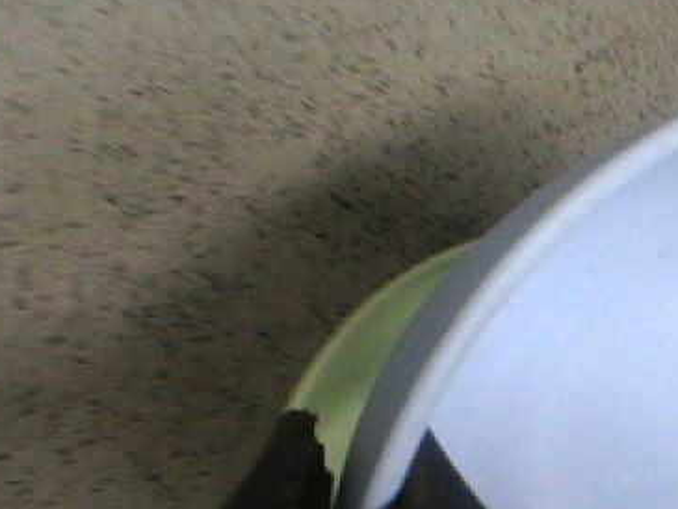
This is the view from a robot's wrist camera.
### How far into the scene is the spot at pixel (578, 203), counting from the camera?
10 centimetres.

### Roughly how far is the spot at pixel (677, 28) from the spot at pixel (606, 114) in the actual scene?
4 centimetres.

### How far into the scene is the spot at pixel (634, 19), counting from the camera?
28 centimetres.

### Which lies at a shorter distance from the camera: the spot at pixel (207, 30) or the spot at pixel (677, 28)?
The spot at pixel (207, 30).

